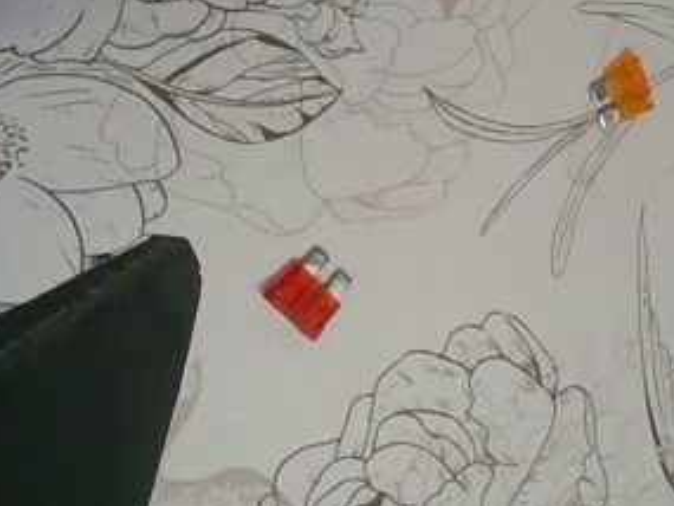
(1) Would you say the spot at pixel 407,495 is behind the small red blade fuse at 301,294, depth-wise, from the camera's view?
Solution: yes
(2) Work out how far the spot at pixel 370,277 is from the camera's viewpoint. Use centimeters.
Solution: 25.8 centimeters
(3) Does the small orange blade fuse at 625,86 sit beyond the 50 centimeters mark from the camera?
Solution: no
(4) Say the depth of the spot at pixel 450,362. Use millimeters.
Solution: 279 millimeters
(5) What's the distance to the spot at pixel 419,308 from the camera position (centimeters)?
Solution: 26.8 centimeters
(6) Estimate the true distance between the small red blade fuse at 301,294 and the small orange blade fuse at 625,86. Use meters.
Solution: 0.119 meters
